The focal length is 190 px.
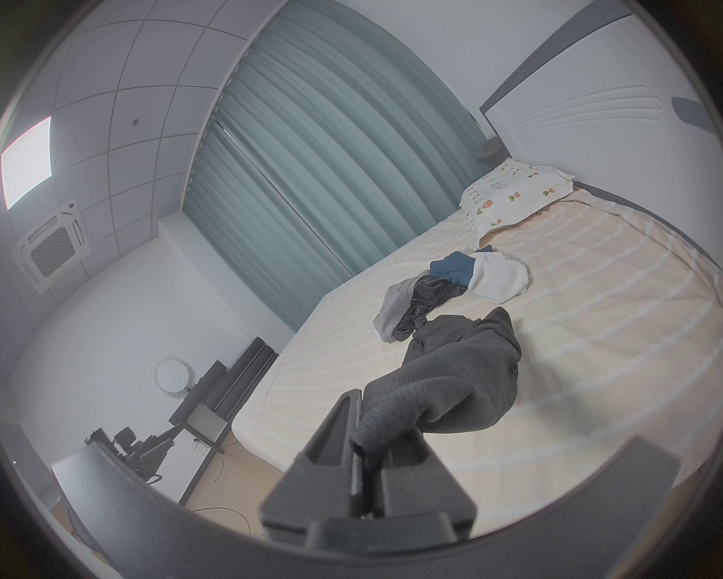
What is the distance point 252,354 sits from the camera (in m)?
2.501

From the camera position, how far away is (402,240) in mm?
1725

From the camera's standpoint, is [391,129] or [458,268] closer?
[458,268]

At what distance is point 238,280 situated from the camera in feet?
8.927

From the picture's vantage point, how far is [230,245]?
2420 millimetres

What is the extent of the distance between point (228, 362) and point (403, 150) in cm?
320.1

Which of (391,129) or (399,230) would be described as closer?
(391,129)

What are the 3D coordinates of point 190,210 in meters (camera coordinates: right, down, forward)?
(-2.639, -1.223, 2.286)

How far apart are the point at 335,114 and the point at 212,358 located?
3.135 m

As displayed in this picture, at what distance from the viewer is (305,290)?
2.448m

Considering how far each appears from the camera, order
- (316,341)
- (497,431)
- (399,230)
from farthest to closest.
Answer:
(399,230)
(316,341)
(497,431)

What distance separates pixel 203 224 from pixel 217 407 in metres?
2.558

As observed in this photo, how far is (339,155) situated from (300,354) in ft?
5.141

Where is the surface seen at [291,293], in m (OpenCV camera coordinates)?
(-0.947, 0.058, 2.579)

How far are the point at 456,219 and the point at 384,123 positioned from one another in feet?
3.125

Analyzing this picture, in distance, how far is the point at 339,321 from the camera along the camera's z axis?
1114 millimetres

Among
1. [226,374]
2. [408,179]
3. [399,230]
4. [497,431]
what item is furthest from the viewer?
[226,374]

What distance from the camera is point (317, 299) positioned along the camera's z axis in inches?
97.69

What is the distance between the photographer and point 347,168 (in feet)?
4.889

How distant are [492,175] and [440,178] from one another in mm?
538

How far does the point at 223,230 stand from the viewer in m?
2.287

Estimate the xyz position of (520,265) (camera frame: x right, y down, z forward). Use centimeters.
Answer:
(39.9, -6.0, 40.0)

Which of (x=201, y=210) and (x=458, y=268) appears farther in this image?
(x=201, y=210)
